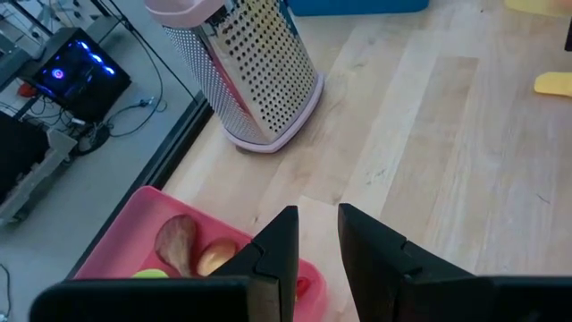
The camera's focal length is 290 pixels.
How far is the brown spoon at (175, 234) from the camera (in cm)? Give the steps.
True size ≈ 6.4 cm
Edge pixels: (171, 266), (178, 215)
Apparent size = √((178 − 171)² + (266 − 215)²) = 51 px
Depth = focal length × true size ÷ apparent size = 290 × 6.4 ÷ 51 = 36.4 cm
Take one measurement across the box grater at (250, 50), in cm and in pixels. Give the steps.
True size ≈ 12.7 cm
Edge pixels: (199, 83), (293, 24)
Apparent size = √((293 − 199)² + (83 − 24)²) = 111 px
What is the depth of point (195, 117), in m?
0.472
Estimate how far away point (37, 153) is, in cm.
200.4
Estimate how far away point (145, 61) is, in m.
2.529
